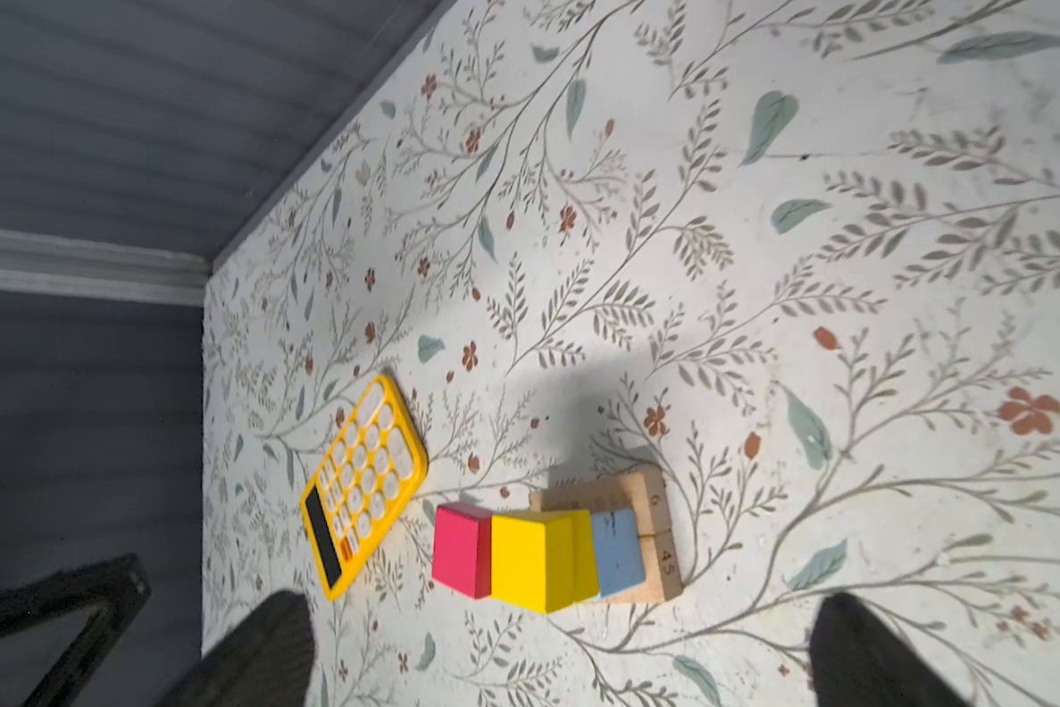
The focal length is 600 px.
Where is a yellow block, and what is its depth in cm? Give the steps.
Pixel: (530, 537)
Edge pixels: (491, 562), (575, 562)
Size in pixels = 575 − 491 = 84 px
True size ≈ 3.3 cm
Depth = focal length × true size / size in pixels = 600 × 3.3 / 84 = 23.6 cm
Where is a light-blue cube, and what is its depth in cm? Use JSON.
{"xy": [613, 526], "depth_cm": 25.0}
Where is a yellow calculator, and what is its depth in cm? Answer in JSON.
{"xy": [370, 475], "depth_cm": 41.9}
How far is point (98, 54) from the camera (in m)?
0.470
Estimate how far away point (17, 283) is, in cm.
68.5
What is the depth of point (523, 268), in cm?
35.2
